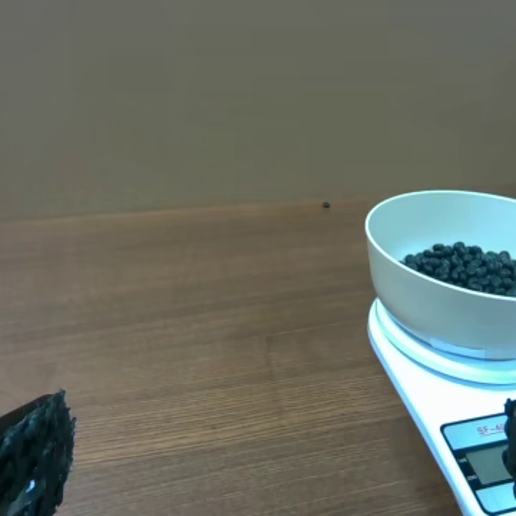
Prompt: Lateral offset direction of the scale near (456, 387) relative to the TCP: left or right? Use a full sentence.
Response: Relative to my fingers, the scale near (456, 387) is on my right.

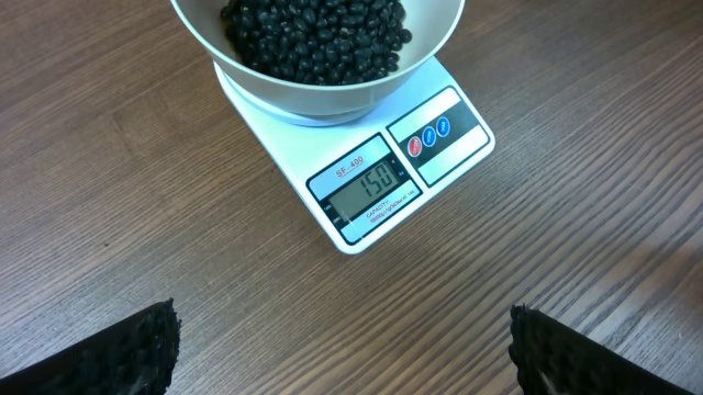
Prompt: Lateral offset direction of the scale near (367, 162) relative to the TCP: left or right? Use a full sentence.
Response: Relative to my fingers, the scale near (367, 162) is on my right.

